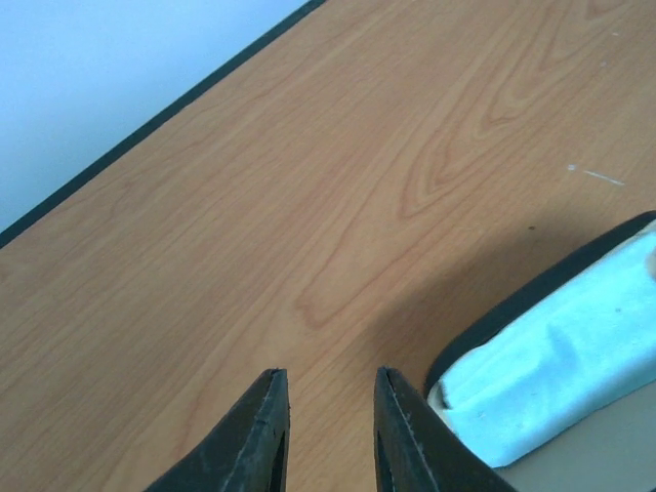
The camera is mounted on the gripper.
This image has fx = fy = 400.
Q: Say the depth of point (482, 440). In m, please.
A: 0.189 meters or so.
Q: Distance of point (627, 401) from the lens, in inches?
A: Looks like 7.9 inches.
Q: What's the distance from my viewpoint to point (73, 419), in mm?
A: 228 millimeters from the camera.
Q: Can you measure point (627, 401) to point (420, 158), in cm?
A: That's roughly 18.3 centimeters.
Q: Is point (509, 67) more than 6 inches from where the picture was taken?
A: yes
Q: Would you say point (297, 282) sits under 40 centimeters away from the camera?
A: yes
